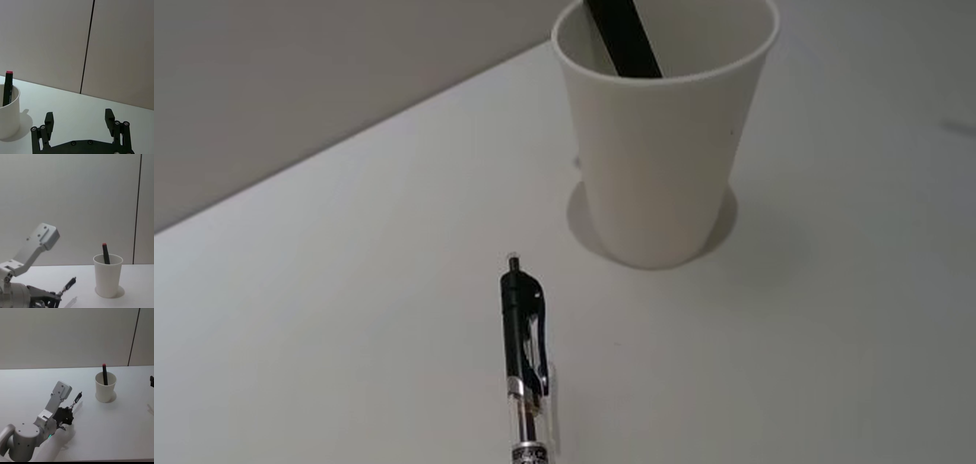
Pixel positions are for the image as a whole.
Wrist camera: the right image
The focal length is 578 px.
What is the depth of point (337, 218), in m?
0.358
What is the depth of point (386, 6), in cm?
38.8
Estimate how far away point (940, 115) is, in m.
0.350
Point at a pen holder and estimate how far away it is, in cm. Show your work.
Pixel: (669, 133)
Opposite edges: (566, 84), (738, 141)
Size in the image = √((738 - 566)² + (141 - 84)²) = 181 px
True size ≈ 7.8 cm
Distance = focal length × true size / size in the image = 578 × 7.8 / 181 = 24.9 cm
